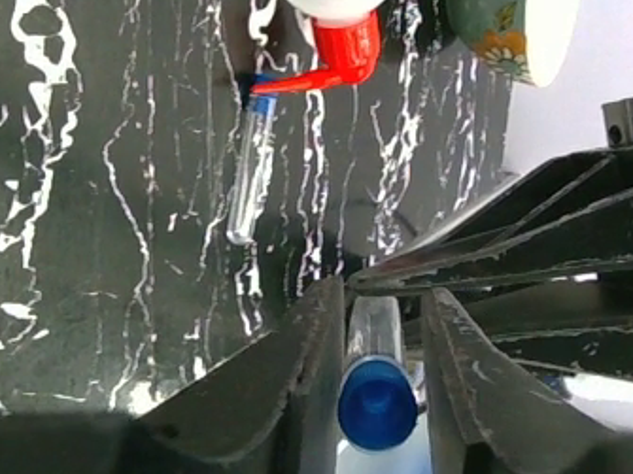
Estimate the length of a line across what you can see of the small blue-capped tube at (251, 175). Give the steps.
Actual size ≈ 7.8 cm
Endpoints: (242, 243), (263, 96)
Size in the image = sqrt((263 - 242)^2 + (243 - 96)^2) = 148 px
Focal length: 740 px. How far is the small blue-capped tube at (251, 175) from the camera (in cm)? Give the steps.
Depth = focal length * actual size / size in the image = 740 * 7.8 / 148 = 39.0 cm
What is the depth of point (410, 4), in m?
0.52
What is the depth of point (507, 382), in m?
0.09
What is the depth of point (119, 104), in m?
0.29
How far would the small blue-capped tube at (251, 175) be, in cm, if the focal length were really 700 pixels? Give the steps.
Depth = focal length * actual size / size in the image = 700 * 7.8 / 148 = 36.9 cm
